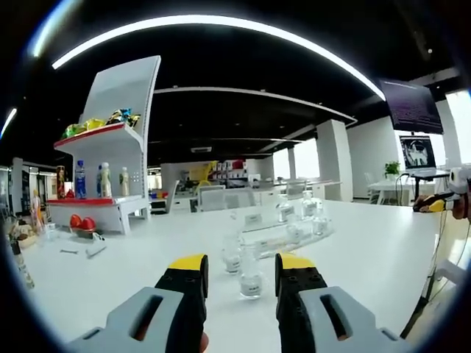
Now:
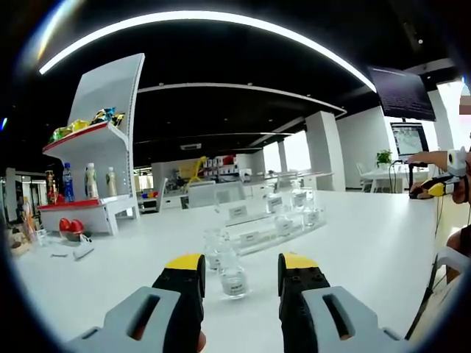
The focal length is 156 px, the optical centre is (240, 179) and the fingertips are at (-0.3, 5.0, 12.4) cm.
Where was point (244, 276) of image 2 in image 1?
[260, 278]
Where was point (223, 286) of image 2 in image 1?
[241, 287]
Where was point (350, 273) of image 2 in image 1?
[356, 281]
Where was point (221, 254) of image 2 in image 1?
[242, 258]
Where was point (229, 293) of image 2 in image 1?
[246, 293]
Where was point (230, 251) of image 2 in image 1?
[248, 256]
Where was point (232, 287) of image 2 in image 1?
[250, 288]
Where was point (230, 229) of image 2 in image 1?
[246, 235]
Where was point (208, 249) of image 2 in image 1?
[225, 253]
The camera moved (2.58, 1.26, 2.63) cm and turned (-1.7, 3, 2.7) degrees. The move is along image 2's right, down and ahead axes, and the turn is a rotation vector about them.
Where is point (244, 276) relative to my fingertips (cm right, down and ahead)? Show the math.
In image 1: (260, 278)
Lens distortion: too large to triangulate
Depth by eye ≈ 20.6 cm
Right of the camera ≈ 0.6 cm
Down from the camera ≈ 14.8 cm
From the fingertips = (right, down, depth) − fingertips = (0.6, 14.8, 20.6) − (-0.3, 5.0, 12.4) = (0.9, 9.8, 8.2) cm
Would closing now pinch that exact spot? no
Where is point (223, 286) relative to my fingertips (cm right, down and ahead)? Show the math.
In image 1: (241, 287)
Lens distortion: too large to triangulate
Depth by eye ≈ 19.5 cm
Right of the camera ≈ -2.6 cm
Down from the camera ≈ 16.2 cm
From the fingertips = (right, down, depth) − fingertips = (-2.6, 16.2, 19.5) − (-0.3, 5.0, 12.4) = (-2.3, 11.2, 7.1) cm
Would closing now pinch that exact spot? no
